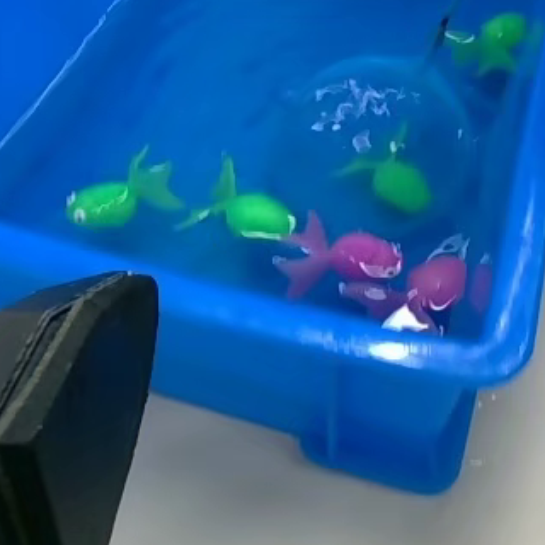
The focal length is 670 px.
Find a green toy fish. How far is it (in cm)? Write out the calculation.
Position in the image: (101, 205)
Edge pixels: (67, 205), (168, 176)
Apparent size = √((168 - 67)² + (205 - 176)²) = 105 px
True size ≈ 3.4 cm
Depth = focal length × true size / apparent size = 670 × 3.4 / 105 = 21.7 cm
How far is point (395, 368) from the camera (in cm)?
13.6
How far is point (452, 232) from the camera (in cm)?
21.9
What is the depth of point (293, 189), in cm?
22.5
